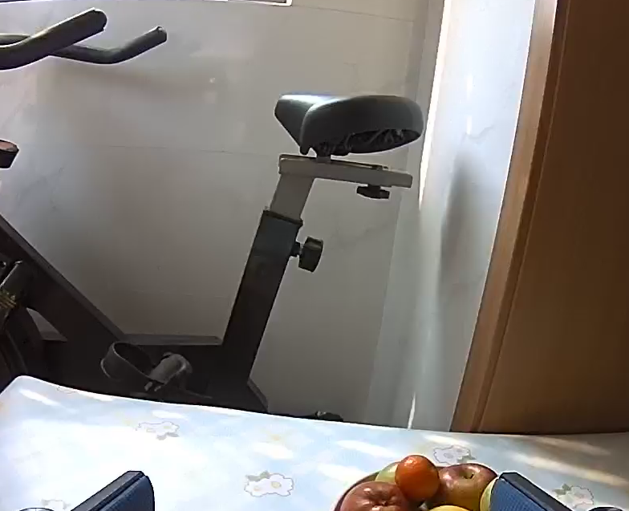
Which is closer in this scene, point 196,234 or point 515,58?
point 515,58

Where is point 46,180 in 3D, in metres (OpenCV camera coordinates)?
(-0.554, -0.168, 1.154)

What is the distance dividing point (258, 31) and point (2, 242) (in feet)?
1.98

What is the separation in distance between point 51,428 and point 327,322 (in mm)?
789

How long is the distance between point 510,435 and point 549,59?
0.42 meters

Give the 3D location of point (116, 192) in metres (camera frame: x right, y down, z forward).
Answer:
(-0.401, -0.134, 1.173)

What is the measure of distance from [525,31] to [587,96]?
0.13 m

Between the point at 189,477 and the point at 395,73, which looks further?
the point at 395,73

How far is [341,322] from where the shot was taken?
1287mm

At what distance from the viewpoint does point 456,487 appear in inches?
17.72

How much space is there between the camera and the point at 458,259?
2.702 ft

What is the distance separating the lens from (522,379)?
25.80 inches

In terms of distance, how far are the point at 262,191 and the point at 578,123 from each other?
2.393 feet

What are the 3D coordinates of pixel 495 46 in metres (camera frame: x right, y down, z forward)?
(0.235, -0.281, 0.733)

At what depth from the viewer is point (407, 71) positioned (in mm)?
1129

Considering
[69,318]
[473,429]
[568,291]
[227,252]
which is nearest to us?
[568,291]

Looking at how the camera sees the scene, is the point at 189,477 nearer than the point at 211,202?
Yes

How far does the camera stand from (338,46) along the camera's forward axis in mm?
1108

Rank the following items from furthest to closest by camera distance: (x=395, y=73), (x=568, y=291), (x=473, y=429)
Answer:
(x=395, y=73) > (x=473, y=429) > (x=568, y=291)

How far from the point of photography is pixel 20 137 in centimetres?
112.3

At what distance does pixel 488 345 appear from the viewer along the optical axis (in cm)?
65.6

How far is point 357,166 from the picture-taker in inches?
35.61

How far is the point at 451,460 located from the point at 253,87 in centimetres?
80.8
